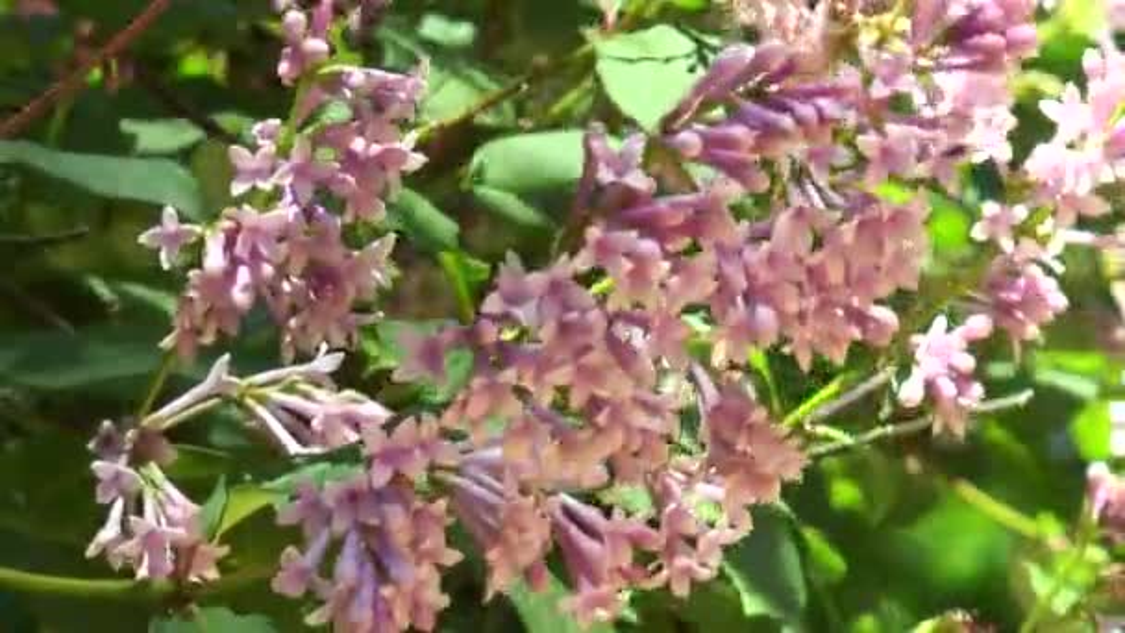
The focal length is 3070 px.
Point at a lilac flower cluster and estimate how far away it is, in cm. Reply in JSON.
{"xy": [150, 496], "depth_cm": 56.3}
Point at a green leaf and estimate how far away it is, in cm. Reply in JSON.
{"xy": [530, 161], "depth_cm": 63.0}
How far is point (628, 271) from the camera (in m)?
0.504
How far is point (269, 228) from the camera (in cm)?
54.7
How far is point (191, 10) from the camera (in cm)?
68.9
